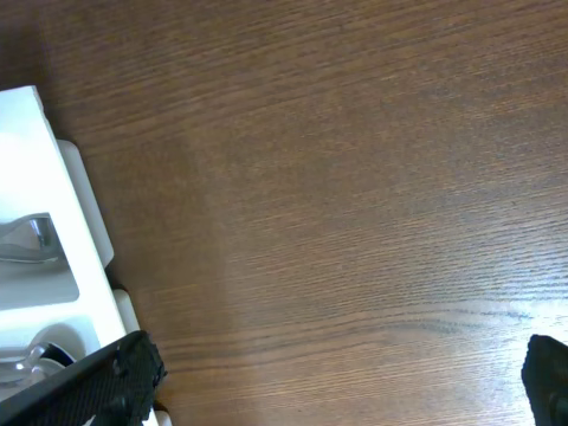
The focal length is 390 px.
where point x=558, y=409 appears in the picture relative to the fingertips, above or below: below
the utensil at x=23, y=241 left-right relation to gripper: left
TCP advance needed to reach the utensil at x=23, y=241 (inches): 6.0
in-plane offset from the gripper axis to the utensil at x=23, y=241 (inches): 8.5 left / 2.2 down
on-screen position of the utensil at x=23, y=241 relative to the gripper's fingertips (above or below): above
